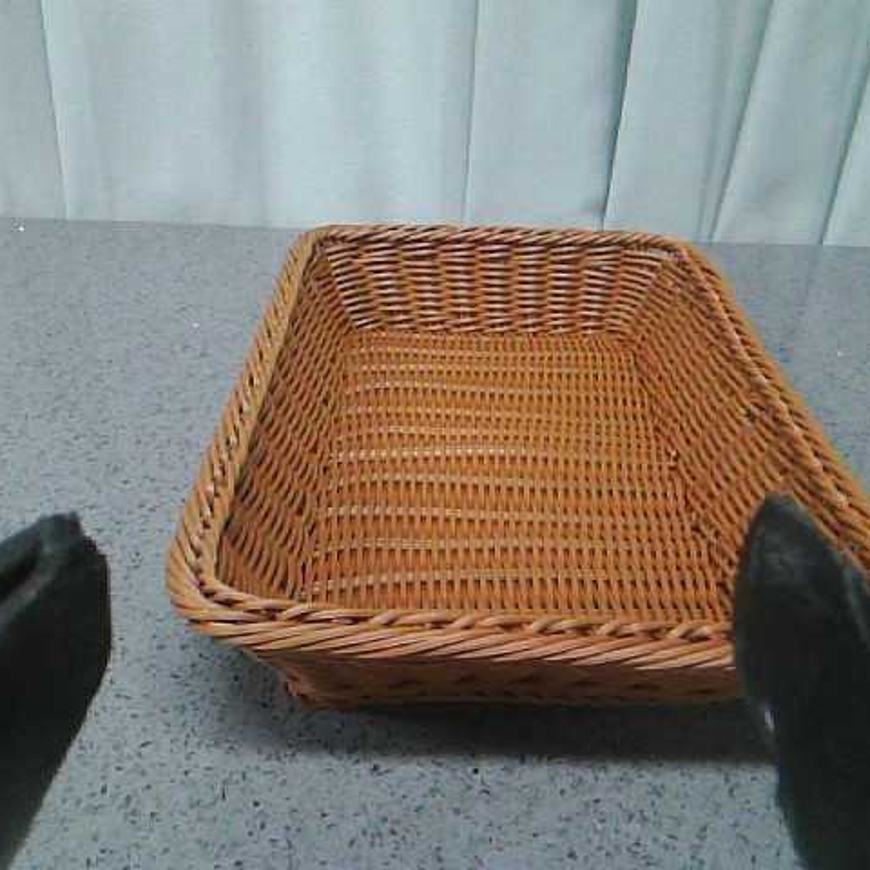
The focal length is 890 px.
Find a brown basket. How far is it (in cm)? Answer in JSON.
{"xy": [483, 662], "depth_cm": 25.7}
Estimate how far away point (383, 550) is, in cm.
37.2
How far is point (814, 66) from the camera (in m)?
0.678
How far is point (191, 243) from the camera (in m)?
0.679
